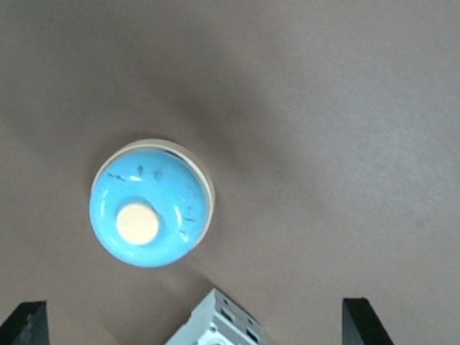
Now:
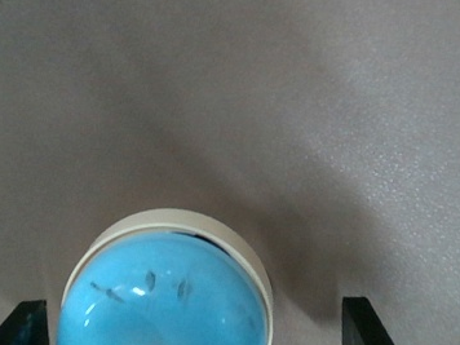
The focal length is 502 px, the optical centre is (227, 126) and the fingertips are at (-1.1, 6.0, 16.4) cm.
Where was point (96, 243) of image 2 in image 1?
[111, 156]
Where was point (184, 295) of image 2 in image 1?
[158, 177]
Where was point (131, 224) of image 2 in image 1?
[130, 146]
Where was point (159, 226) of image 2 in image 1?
[146, 146]
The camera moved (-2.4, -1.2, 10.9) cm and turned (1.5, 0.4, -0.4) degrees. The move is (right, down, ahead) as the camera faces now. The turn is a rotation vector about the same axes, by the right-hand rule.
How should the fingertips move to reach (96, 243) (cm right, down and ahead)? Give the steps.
Match in image 1: (111, 156)
Lens distortion: small
Without the rotation = (111, 156) rotated by (-1.5, -0.4, 0.4) degrees = (107, 168)
Parallax in y = 168 − 243 = -75 px
Pixels from centre = 168 − 126 = 42 px
Depth = (focal length × move down − pixels from centre × move ahead) / parallax = (502 × (-1.2) − 42 × 10.9) / (-75) = (-602.4 − 457.8) / (-75) = -1060.2 / (-75) = 14.1 cm
Right of the camera = (x − centre x) × depth / focal length = (96 − 227) × 14.1 / 502 = -3.7 cm
Down from the camera = (y − centre y) × depth / focal length = (243 − 126) × 14.1 / 502 = 3.3 cm
Offset = (right, down, depth) − fingertips = (-3.7, 3.3, 14.1) − (-1.1, 6.0, 16.4) = (-2.6, -2.7, -2.3) cm
Between the fingers? no
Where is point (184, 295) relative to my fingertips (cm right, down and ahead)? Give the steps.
Match in image 1: (158, 177)
Lens distortion: small
Without the rotation = (158, 177) rotated by (-1.5, -0.4, 0.4) degrees = (154, 190)
Parallax in y = 190 − 295 = -105 px
Pixels from centre = 190 − 126 = 64 px
Depth = (focal length × move down − pixels from centre × move ahead) / parallax = (502 × (-1.2) − 64 × 10.9) / (-105) = (-602.4 − 697.6) / (-105) = -1300 / (-105) = 12.4 cm
Right of the camera = (x − centre x) × depth / focal length = (184 − 227) × 12.4 / 502 = -1.1 cm
Down from the camera = (y − centre y) × depth / focal length = (295 − 126) × 12.4 / 502 = 4.2 cm
Offset = (right, down, depth) − fingertips = (-1.1, 4.2, 12.4) − (-1.1, 6.0, 16.4) = (0.0, -1.8, -4.0) cm
Between the fingers? no
